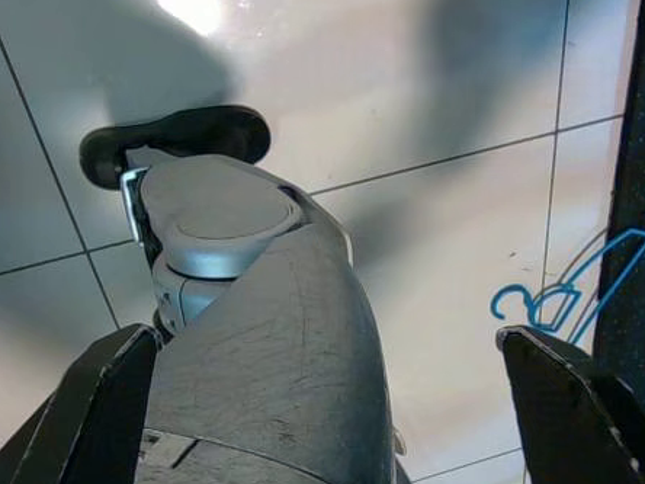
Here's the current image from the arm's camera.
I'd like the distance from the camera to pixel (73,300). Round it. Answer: About 0.59 metres.
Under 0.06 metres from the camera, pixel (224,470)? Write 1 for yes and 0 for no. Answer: 0
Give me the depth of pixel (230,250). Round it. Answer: About 0.24 metres.
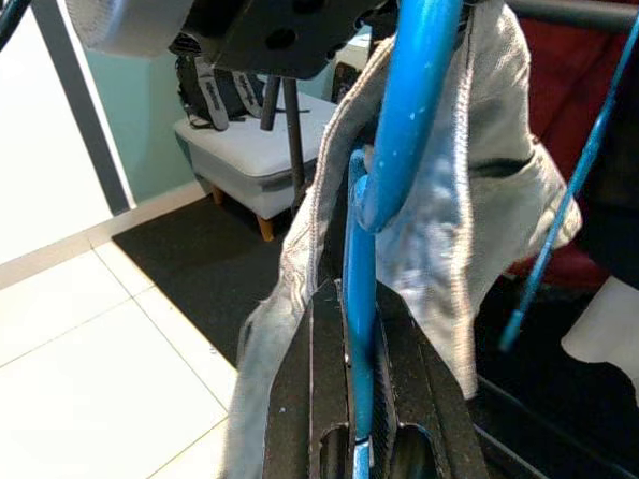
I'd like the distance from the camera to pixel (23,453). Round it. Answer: About 0.92 metres.
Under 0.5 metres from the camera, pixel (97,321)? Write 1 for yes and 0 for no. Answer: 0
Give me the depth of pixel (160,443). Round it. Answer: About 0.94 metres.
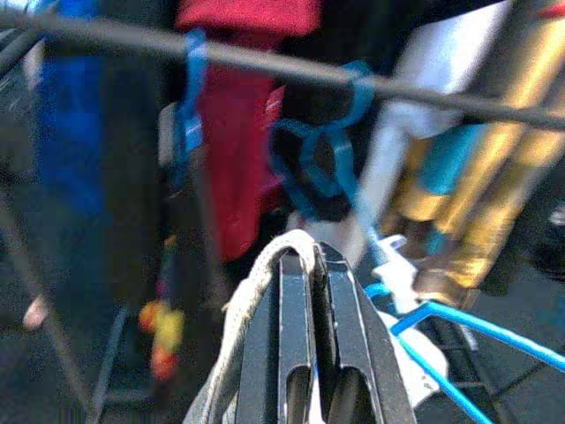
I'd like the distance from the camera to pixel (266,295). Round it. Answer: About 0.08 metres.
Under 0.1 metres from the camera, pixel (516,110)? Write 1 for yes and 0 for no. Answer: 0
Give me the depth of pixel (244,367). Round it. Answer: About 0.07 metres.
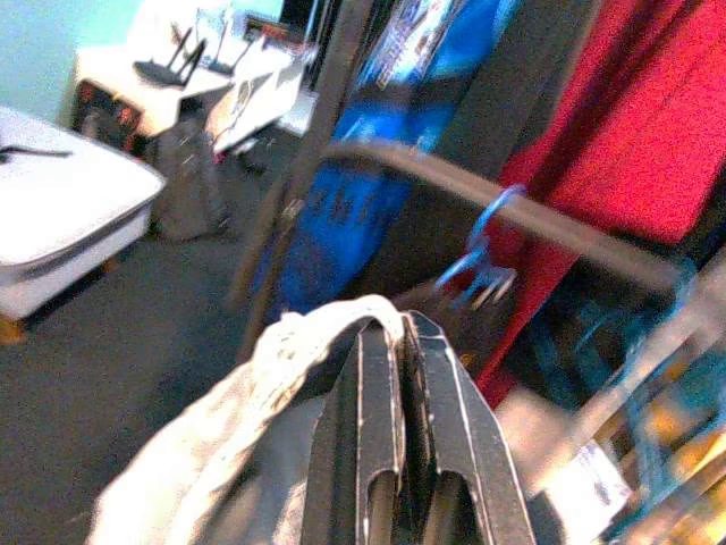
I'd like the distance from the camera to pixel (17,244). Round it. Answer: About 0.84 metres.
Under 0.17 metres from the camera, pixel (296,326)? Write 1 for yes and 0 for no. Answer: 1
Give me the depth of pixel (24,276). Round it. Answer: About 0.88 metres.
